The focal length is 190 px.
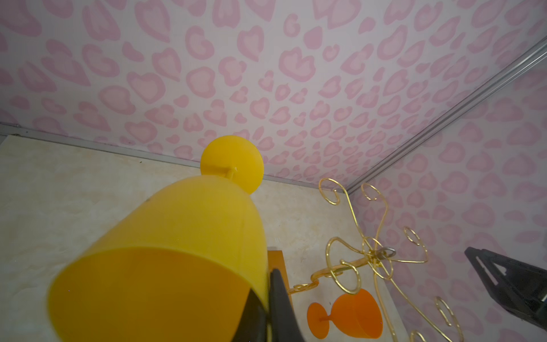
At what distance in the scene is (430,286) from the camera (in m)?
0.673

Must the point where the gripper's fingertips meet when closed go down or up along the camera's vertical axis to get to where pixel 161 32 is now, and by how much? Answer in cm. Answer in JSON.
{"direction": "up", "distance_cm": 29.7}

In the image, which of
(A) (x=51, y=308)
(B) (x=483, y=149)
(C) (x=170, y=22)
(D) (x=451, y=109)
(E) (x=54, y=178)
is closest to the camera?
(A) (x=51, y=308)

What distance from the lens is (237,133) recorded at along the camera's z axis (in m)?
0.582

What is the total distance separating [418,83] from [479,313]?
66.6 cm

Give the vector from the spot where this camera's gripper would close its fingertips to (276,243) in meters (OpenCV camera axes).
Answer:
(0.033, 0.158, 0.498)

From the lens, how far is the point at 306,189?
2.651ft

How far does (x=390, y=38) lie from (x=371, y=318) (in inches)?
24.03

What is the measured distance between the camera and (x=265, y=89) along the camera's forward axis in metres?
0.494

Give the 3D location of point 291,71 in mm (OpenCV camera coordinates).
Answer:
(62, -229, 472)

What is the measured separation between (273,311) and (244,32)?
1.486 feet

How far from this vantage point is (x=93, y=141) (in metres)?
0.502

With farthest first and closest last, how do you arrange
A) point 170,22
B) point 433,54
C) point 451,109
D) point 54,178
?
point 451,109
point 433,54
point 54,178
point 170,22

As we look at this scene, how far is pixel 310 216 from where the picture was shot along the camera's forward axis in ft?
2.411

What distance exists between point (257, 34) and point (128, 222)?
1.424 feet

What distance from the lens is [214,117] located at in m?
0.525

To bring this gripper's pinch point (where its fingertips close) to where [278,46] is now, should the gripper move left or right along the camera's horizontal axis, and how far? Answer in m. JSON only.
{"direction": "right", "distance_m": 0.027}

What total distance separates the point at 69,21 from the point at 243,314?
0.508 metres

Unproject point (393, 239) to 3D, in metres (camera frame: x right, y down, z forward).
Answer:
(0.526, 0.266, 0.792)

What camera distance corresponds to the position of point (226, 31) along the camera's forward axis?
1.259ft

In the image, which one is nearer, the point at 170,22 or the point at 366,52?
the point at 170,22

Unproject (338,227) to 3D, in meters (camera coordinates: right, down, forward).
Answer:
(0.293, 0.215, 0.775)

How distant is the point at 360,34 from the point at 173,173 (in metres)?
0.580

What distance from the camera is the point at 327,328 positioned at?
52.2cm

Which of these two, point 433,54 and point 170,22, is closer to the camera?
point 170,22

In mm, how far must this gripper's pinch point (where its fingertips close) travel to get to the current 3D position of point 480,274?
445

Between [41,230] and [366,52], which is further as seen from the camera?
[366,52]
